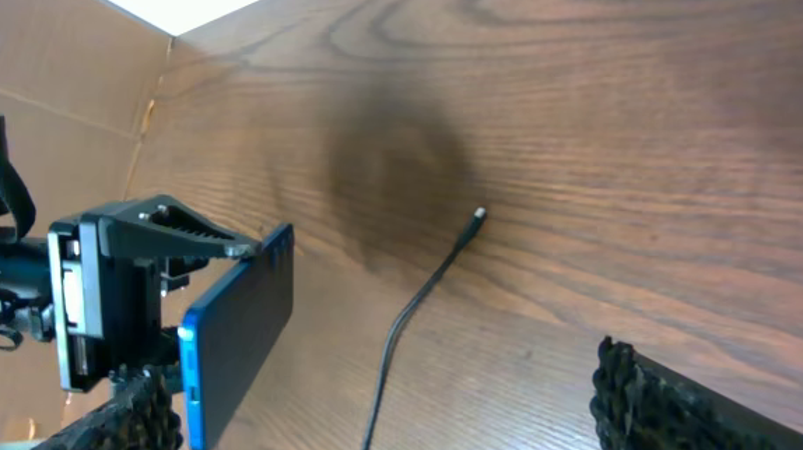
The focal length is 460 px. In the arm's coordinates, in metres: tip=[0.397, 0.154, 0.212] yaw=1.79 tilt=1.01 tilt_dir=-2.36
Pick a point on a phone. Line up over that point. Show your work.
Phone: pixel (238, 316)
Where the gripper would land: (627, 410)
Error right in the picture: about -0.135 m
Error up in the picture: about 0.043 m
Picture right, in the arm's axes = (cos(yaw), sin(yaw)) = (cos(1.79), sin(1.79)) = (-0.217, 0.976)
Picture up, in the arm's axes = (-sin(yaw), cos(yaw)) = (-0.976, -0.217)
Move = error right * picture right + error up * picture up = -0.135 * (-0.217, 0.976) + 0.043 * (-0.976, -0.217) = (-0.013, -0.141) m
New position = tip + move = (0.397, 0.154) + (-0.013, -0.141) = (0.384, 0.013) m
Length of the move = sqrt((-0.013)^2 + (-0.141)^2) = 0.142 m
Lined up before the move (within 0.02 m)? 0.142 >= 0.02, so no
